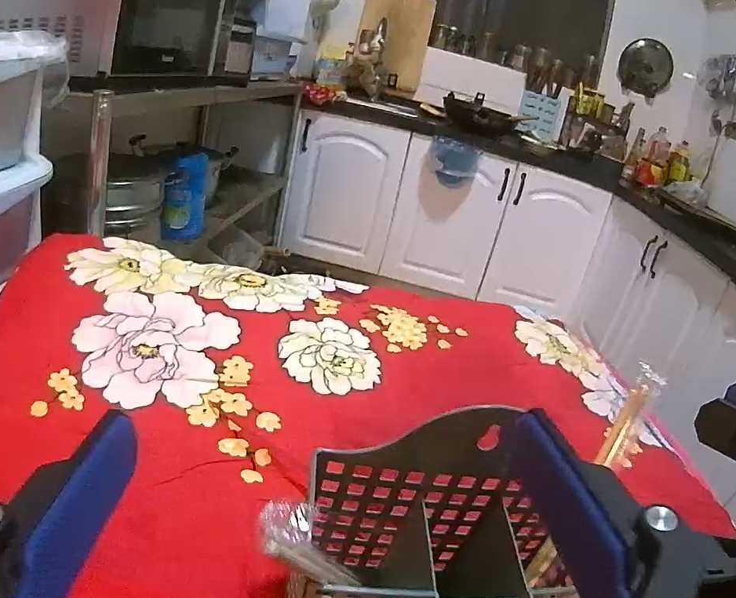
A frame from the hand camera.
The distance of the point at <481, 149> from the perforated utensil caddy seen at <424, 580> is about 164.2 centimetres.
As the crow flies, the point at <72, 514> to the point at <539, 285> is 194.5 centimetres.
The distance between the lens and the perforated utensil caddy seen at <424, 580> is 20.2 centimetres.
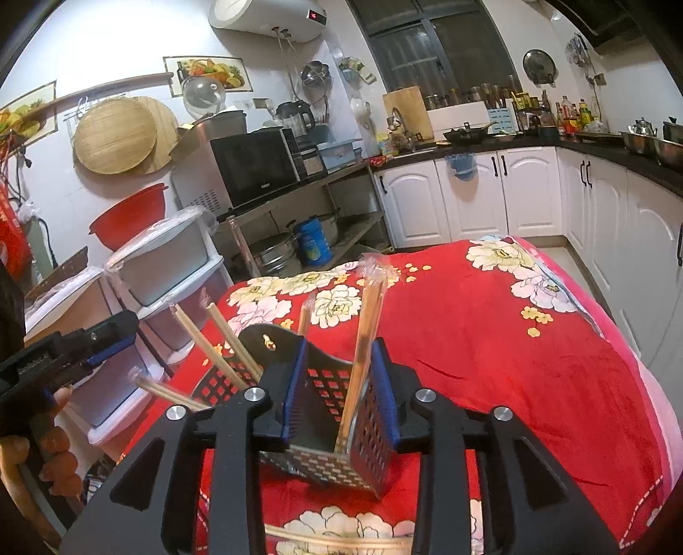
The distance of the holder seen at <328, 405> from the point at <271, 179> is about 89.9 centimetres.
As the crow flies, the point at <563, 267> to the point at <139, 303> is 194.6 centimetres.
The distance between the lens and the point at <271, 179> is 93.0 centimetres.
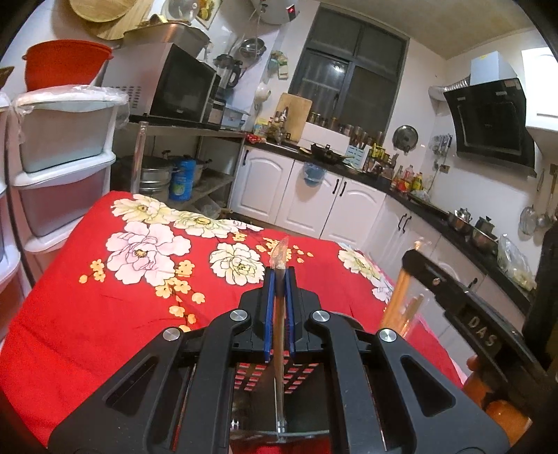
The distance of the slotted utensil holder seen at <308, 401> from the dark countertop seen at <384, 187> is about 181.8 centimetres.
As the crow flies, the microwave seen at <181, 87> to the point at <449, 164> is 213.2 centimetres.
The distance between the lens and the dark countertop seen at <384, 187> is 166.9 centimetres.
